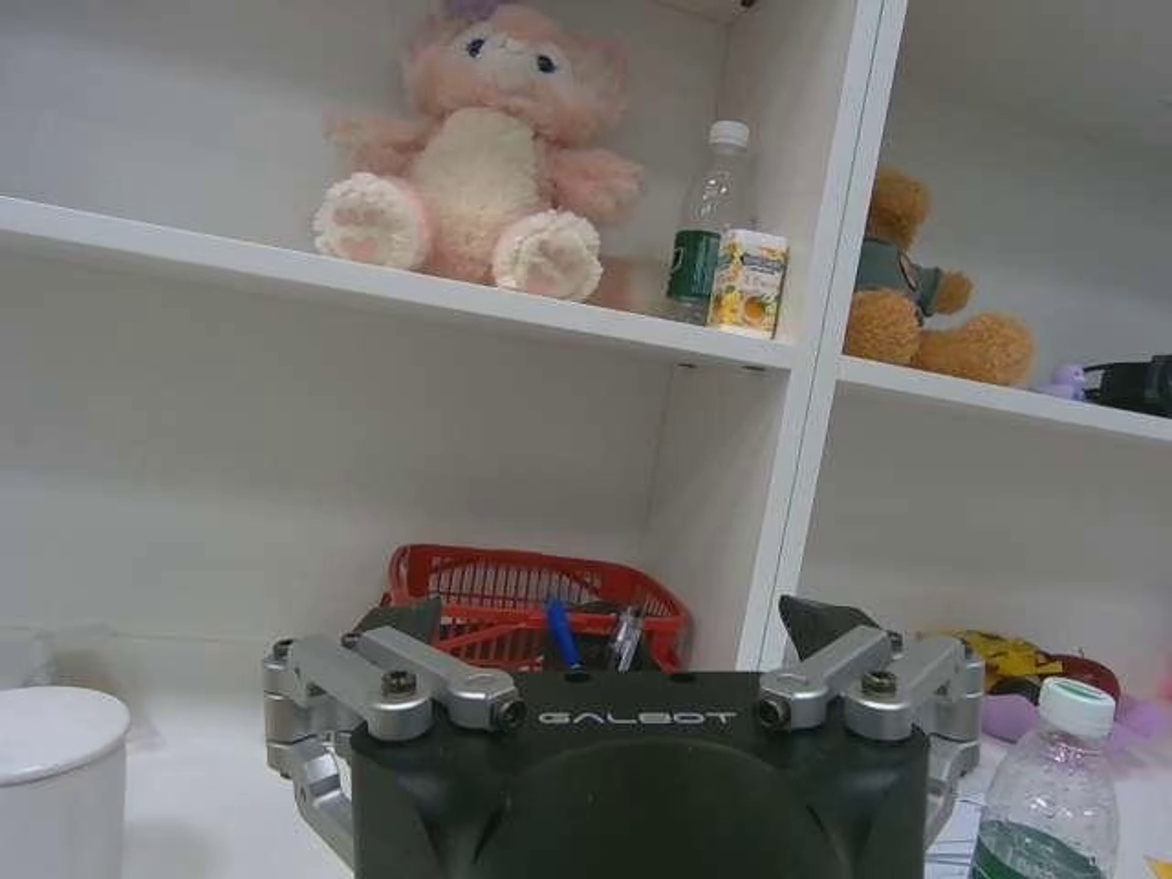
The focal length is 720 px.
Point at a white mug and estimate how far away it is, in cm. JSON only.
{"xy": [63, 733], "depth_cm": 33.1}
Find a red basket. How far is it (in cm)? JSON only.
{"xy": [495, 590], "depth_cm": 71.6}
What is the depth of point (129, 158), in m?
0.607
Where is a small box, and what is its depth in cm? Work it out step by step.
Position in the image: (755, 257)
Endpoints: (714, 277), (781, 288)
Size in pixels = sqrt((781 - 714)^2 + (288 - 277)^2) = 68 px
Real size: about 5.0 cm
Depth = focal length * real size / size in pixels = 720 * 5.0 / 68 = 52.9 cm
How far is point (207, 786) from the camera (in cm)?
45.9
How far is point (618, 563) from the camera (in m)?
0.757
